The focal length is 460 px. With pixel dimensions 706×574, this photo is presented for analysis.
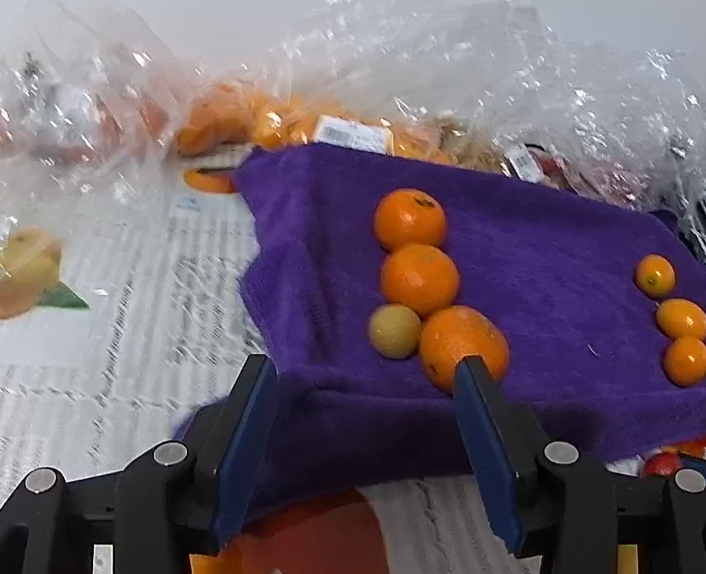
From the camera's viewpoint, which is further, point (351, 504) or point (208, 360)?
point (208, 360)

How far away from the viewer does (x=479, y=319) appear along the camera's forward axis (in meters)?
0.193

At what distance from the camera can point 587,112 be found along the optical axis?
0.389m

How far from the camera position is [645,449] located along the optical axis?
0.618 feet

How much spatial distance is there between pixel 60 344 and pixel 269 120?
9.46 inches

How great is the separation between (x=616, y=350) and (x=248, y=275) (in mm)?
219

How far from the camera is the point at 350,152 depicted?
0.985 ft

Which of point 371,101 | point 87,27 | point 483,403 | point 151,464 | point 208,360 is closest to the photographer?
point 151,464

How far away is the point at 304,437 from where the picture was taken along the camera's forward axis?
0.139 metres

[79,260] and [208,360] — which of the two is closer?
[208,360]

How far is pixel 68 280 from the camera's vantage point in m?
0.199

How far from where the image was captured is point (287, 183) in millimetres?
257

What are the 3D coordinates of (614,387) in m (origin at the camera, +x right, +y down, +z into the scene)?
(0.145, 0.059, 0.221)

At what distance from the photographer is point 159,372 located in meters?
0.178

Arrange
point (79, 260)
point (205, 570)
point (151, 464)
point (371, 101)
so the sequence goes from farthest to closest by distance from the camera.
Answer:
1. point (371, 101)
2. point (79, 260)
3. point (205, 570)
4. point (151, 464)

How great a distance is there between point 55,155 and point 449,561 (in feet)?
0.936

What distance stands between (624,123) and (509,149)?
0.138m

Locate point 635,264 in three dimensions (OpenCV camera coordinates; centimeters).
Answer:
(23.8, -1.5, 33.1)

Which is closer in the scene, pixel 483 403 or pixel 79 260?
pixel 483 403

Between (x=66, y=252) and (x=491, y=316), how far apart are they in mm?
238

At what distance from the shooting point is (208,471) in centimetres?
7.3

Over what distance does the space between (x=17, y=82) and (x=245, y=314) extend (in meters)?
0.207

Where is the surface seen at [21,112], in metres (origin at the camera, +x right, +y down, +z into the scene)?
(-0.194, -0.096, 0.198)
